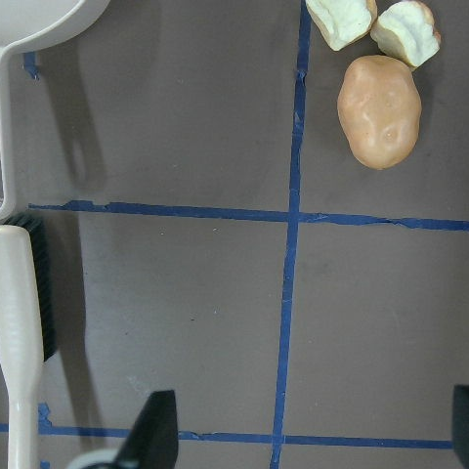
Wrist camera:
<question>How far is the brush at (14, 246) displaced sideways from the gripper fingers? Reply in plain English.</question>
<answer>The sideways correction needed to align the end effector with the brush at (14, 246) is 23.4 cm left.</answer>
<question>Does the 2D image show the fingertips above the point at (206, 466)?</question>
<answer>Yes.</answer>
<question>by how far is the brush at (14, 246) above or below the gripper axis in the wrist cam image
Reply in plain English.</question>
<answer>On the wrist cam picture, the brush at (14, 246) is away from where the fingers aim, vertically, by 2.3 cm up.</answer>
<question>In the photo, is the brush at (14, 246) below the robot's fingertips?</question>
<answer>No.</answer>
